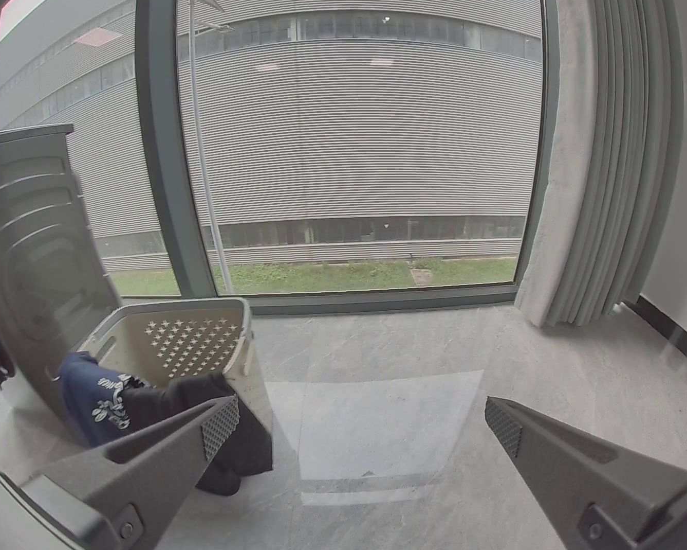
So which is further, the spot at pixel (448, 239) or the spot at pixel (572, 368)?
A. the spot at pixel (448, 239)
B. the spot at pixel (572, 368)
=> A
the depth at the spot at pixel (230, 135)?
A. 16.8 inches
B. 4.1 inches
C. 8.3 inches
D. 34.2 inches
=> D
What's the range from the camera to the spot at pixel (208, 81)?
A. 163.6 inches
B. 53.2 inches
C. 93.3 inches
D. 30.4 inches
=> D
